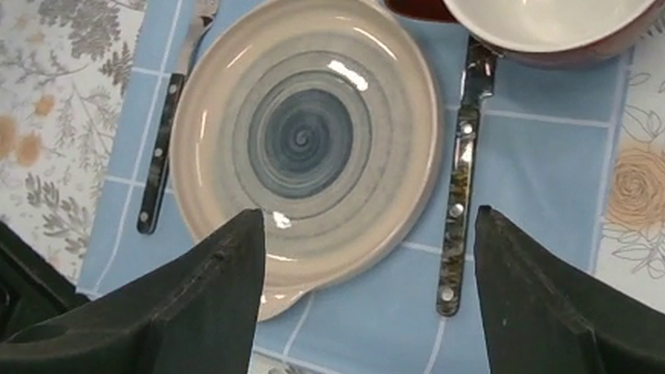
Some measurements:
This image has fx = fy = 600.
Should the gripper move right or left so that it ends up farther from the plate located at (308, 121)?
A: right
B: left
A
If the gripper were moved 4.5 inches forward, would its fingertips pass beyond the plate located at (308, 121)?
A: No
B: Yes
A
